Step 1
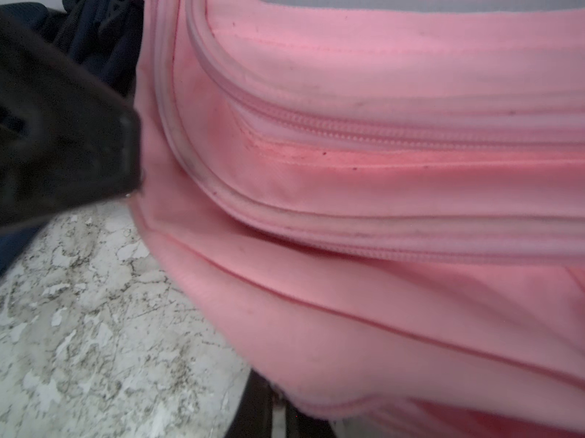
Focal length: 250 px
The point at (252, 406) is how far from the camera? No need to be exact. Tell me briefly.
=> Maybe 0.06 meters.
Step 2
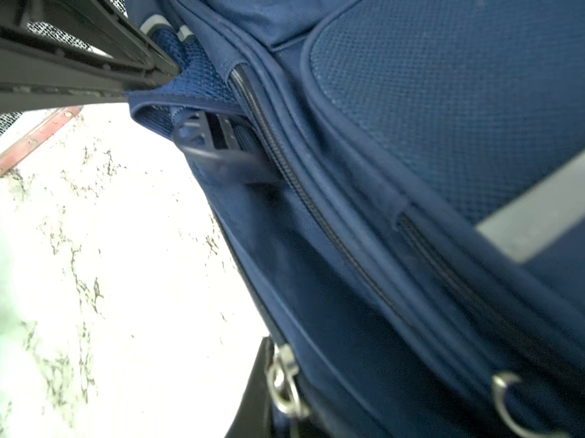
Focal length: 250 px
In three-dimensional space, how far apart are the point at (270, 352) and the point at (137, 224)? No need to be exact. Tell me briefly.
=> ~0.15 meters
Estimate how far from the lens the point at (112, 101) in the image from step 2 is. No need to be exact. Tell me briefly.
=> Estimated at 0.10 meters.
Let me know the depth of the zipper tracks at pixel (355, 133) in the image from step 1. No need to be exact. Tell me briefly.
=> Around 0.08 meters.
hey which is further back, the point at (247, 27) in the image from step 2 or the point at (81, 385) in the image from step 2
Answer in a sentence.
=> The point at (81, 385) in the image from step 2 sits farther back.
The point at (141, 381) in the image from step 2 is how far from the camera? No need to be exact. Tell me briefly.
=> Maybe 0.14 meters.
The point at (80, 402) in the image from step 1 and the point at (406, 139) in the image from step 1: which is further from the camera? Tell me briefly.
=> the point at (80, 402) in the image from step 1
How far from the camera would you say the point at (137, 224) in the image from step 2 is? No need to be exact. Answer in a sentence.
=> The point at (137, 224) in the image from step 2 sits about 0.18 meters away.
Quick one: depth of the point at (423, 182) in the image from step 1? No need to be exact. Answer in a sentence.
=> That's 0.08 meters.
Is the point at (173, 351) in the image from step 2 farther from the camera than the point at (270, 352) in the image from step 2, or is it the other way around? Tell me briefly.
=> the point at (173, 351) in the image from step 2
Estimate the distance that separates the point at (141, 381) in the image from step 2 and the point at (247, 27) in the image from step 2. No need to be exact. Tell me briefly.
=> Looks like 0.19 meters.
